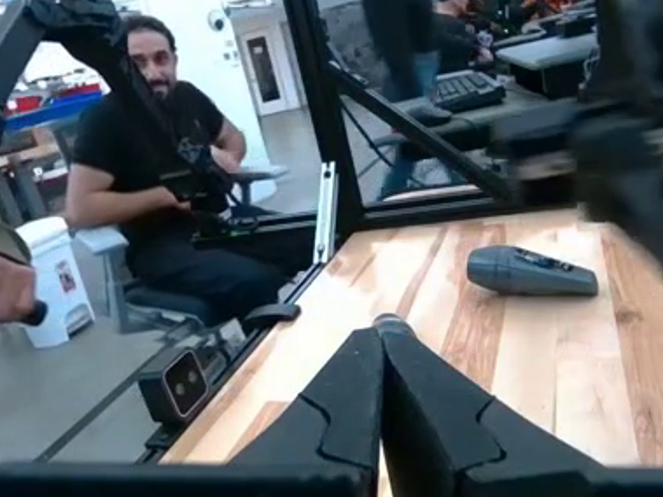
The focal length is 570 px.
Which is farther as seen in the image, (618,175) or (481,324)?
(481,324)

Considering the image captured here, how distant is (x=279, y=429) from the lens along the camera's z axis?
0.065 meters

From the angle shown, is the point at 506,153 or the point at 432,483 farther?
the point at 506,153

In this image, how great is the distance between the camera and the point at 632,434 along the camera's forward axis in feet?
1.091

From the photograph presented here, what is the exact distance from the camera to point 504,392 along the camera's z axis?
39.8cm

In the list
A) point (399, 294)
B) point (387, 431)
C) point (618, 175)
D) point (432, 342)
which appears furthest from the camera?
point (399, 294)

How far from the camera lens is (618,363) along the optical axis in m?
0.400

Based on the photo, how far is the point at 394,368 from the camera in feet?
0.275

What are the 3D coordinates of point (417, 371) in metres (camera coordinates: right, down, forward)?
(0.012, 0.018, 0.081)

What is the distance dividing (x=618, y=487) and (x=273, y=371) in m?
0.483

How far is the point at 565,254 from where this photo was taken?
23.11 inches

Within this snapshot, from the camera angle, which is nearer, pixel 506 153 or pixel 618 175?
pixel 618 175

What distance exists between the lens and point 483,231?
70.1 cm

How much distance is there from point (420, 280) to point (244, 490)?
58.7 cm

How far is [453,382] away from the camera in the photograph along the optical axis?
7.7 cm

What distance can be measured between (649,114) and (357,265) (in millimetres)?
475

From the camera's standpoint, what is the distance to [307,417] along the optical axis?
0.222 ft

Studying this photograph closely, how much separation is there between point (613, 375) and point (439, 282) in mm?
229

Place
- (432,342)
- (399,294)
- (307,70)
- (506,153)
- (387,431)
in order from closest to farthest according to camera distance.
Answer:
(387,431) < (506,153) < (432,342) < (399,294) < (307,70)

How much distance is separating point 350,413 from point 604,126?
0.666ft

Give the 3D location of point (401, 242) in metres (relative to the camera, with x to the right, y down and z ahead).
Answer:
(0.090, -0.008, 0.738)

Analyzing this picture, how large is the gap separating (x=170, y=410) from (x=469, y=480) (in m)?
0.408

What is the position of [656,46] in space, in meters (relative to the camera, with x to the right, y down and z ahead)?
(0.131, -0.081, 0.229)
